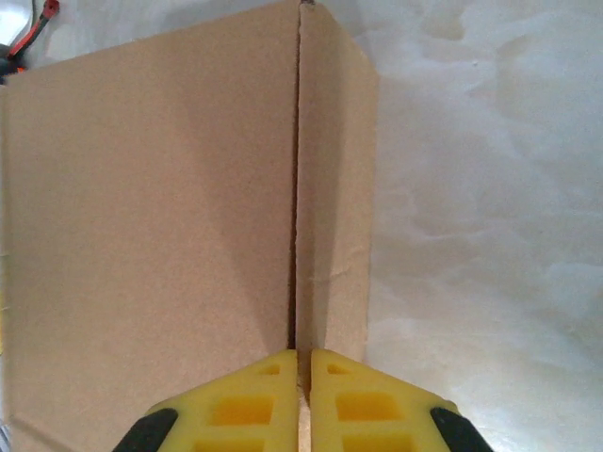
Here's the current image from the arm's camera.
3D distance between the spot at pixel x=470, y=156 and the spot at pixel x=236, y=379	9.1cm
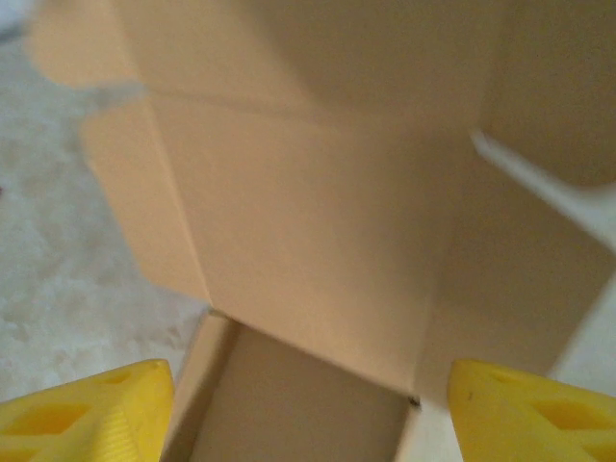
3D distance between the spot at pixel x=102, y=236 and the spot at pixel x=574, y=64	40.4cm
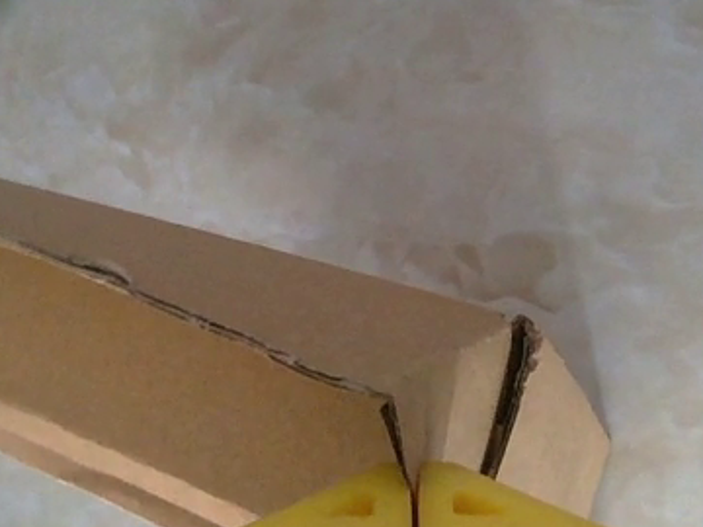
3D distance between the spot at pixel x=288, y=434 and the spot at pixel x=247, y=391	1.1cm
